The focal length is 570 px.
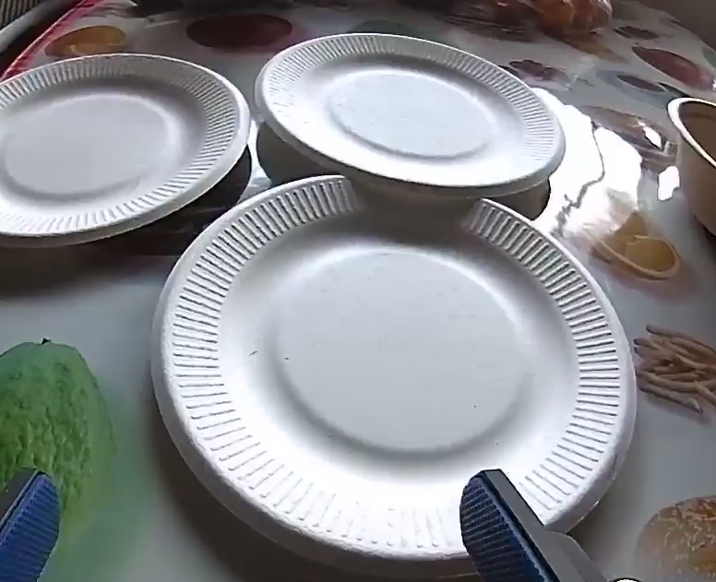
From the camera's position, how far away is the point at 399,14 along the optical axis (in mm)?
466

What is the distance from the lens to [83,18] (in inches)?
16.36

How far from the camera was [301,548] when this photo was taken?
0.463ft

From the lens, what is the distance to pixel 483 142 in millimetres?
304

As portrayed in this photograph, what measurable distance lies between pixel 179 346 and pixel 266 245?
0.201ft

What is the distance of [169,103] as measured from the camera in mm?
301

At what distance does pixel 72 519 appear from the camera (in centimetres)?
14.5

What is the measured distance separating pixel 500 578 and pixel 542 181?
0.714 ft

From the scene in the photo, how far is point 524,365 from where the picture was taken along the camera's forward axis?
20.7 centimetres

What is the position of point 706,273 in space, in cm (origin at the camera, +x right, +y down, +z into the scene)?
(19.0, -1.2, 26.5)

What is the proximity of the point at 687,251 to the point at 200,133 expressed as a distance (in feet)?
0.886

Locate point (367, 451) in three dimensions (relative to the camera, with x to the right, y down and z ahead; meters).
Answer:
(0.004, 0.050, 0.174)

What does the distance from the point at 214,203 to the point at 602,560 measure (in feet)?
0.705

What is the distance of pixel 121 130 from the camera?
0.283m

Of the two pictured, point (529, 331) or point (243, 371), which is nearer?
point (243, 371)

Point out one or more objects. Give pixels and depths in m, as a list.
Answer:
- worktop (121,552): 0.141 m

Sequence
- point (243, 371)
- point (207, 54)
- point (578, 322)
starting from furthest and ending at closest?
point (207, 54)
point (578, 322)
point (243, 371)
